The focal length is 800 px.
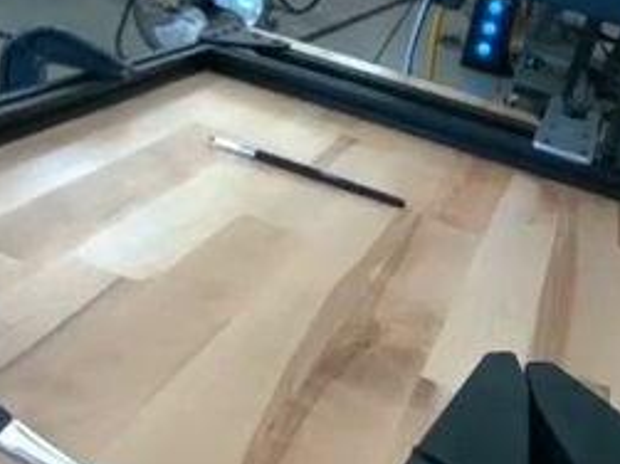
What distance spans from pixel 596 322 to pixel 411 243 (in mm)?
117

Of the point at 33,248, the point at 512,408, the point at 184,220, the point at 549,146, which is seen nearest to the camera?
the point at 512,408

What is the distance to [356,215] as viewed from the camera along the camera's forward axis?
1.612ft

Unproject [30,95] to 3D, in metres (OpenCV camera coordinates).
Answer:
(-0.164, -0.082, 0.522)

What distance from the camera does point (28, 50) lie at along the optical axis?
1.885 ft

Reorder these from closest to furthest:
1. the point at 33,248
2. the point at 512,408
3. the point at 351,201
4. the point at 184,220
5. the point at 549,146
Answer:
the point at 512,408
the point at 33,248
the point at 184,220
the point at 351,201
the point at 549,146

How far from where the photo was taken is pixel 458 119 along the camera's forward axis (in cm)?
64.7

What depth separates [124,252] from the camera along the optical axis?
40.6 centimetres

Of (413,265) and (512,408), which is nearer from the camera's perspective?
(512,408)

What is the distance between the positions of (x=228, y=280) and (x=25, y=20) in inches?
133.47

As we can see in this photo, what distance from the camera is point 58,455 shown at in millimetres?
276

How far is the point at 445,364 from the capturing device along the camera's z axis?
36.3 centimetres

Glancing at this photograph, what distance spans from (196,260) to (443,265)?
0.451 feet

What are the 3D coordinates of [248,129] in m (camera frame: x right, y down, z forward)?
(-0.040, -0.072, 0.587)

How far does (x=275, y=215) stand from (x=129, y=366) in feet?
0.54

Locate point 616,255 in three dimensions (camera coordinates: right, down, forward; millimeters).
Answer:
(204, 15, 508)

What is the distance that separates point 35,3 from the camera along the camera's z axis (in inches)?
146.44

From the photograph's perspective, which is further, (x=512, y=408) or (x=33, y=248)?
(x=33, y=248)

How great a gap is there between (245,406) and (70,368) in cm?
6.6

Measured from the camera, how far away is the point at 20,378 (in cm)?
31.3

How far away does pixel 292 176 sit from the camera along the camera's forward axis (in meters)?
0.53

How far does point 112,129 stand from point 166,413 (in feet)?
0.91
